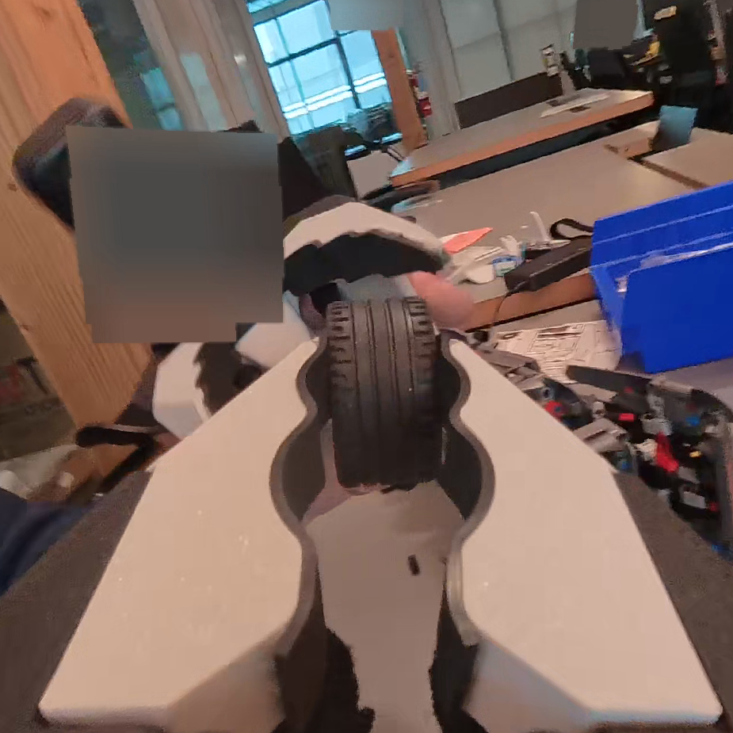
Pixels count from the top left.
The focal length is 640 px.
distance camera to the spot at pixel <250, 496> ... 88mm
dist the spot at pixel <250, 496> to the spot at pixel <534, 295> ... 741mm
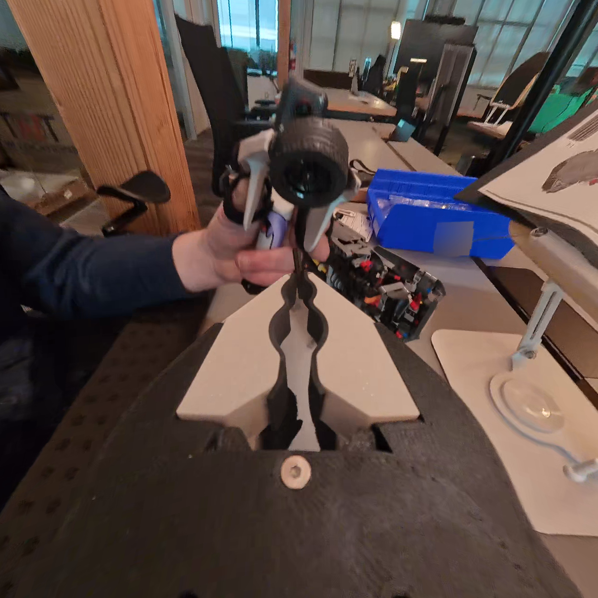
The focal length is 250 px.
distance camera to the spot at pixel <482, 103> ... 4572mm
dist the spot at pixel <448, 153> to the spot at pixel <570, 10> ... 3823mm
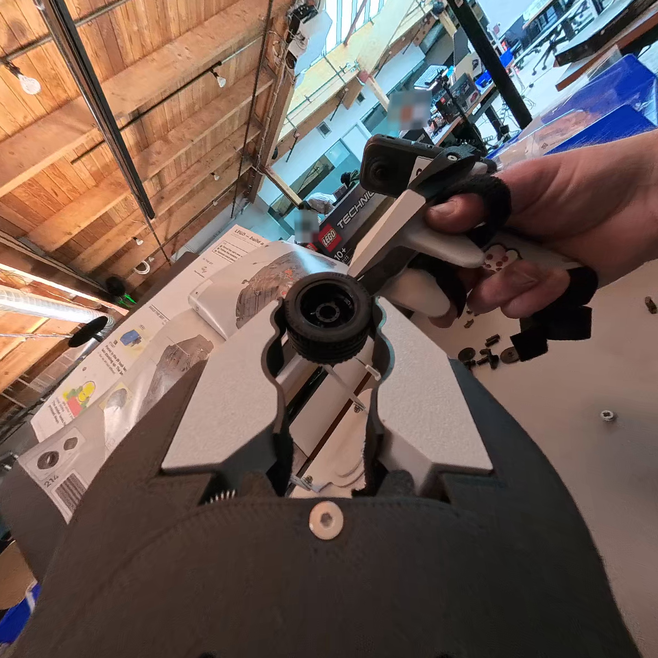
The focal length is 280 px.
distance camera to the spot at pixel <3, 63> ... 2040mm
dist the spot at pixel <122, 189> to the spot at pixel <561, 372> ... 5147mm
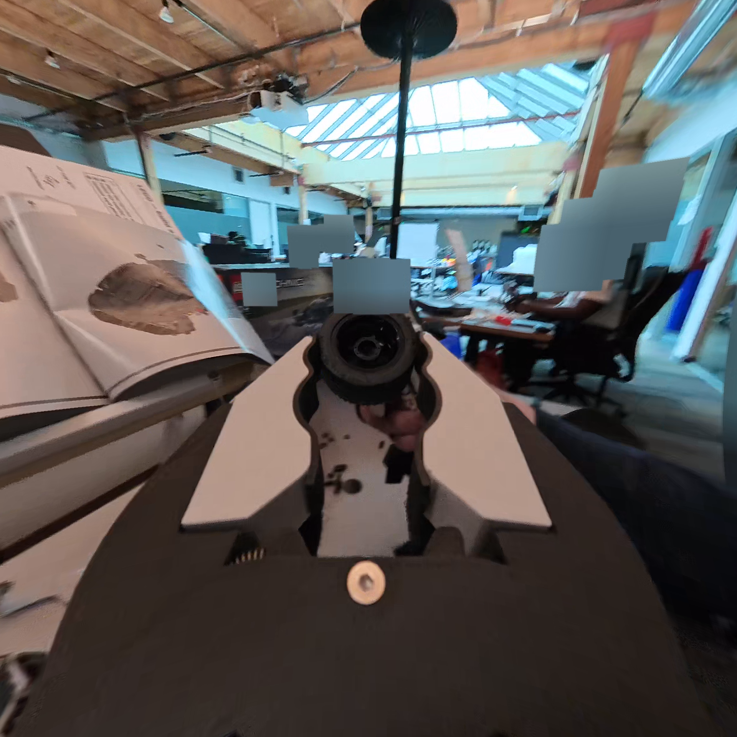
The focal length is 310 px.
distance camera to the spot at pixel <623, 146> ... 4966mm
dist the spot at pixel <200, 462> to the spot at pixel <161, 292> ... 267mm
